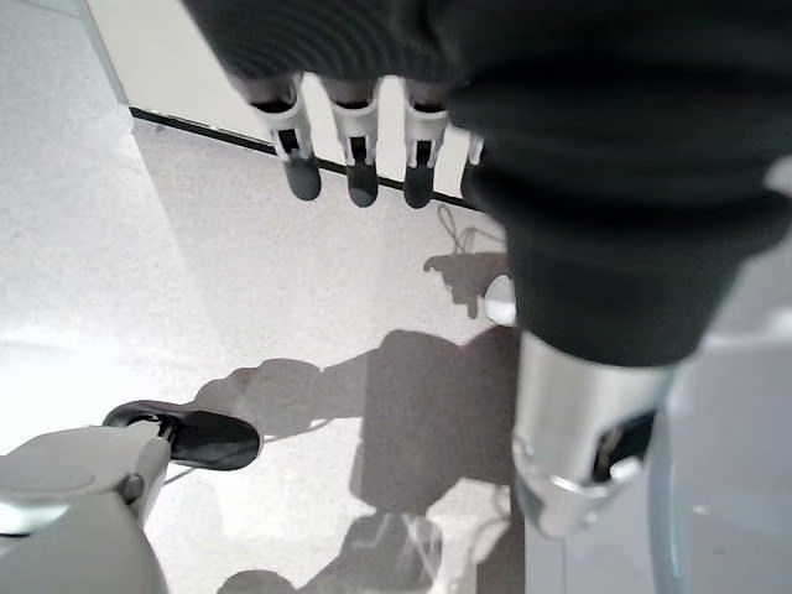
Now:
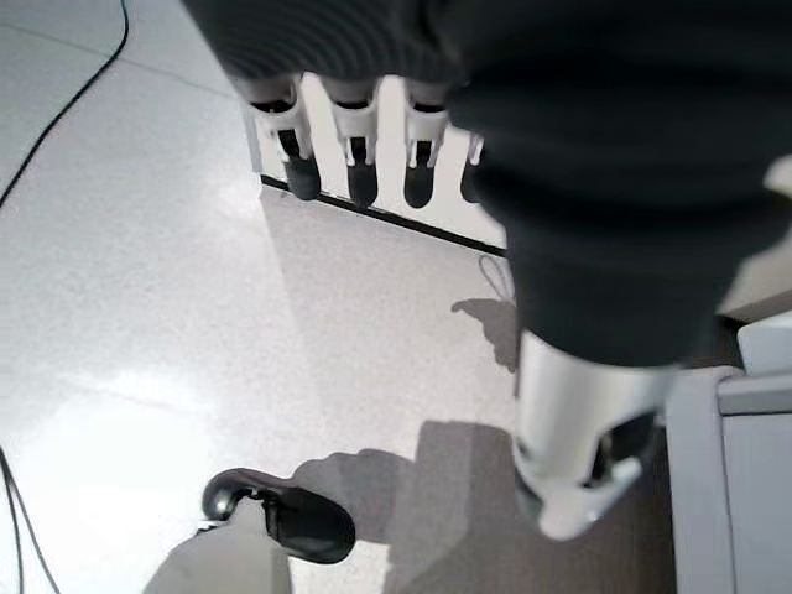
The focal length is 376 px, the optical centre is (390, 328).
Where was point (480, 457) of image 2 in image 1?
[374, 369]
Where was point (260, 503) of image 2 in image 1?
[157, 423]
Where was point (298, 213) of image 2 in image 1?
[178, 148]
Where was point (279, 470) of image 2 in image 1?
[179, 398]
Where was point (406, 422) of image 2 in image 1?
[305, 345]
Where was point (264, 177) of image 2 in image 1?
[133, 110]
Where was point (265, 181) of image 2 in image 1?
[136, 114]
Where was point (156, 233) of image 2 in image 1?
[18, 174]
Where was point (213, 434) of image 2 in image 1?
[109, 373]
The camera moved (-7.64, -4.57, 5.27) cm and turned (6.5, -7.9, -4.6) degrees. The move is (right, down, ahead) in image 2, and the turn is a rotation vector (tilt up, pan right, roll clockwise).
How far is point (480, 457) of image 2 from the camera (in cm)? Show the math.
Same point in image 1: (374, 369)
Lens distortion: small
Corrected for the turn = (374, 369) rotated by (-6.5, 7.9, 4.6) degrees = (421, 414)
Parallax in x = 421 - 480 = -59 px
Pixels from centre = 421 - 390 = 31 px
Depth = (focal length · move right - pixels from centre · move ahead) / parallax = (376 · (-7.64) - 31 · 5.27) / (-59) = (-2872.64 - 163.37) / (-59) = -3036.01 / (-59) = 51.5 cm
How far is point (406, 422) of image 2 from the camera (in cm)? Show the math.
Same point in image 1: (305, 345)
Lens distortion: small
Corrected for the turn = (305, 345) rotated by (-6.5, 7.9, 4.6) degrees = (355, 383)
Parallax in x = 355 - 406 = -51 px
Pixels from centre = 355 - 390 = -35 px
Depth = (focal length · move right - pixels from centre · move ahead) / parallax = (376 · (-7.64) - (-35) · 5.27) / (-51) = (-2872.64 - (-184.45)) / (-51) = -2688.19 / (-51) = 52.7 cm
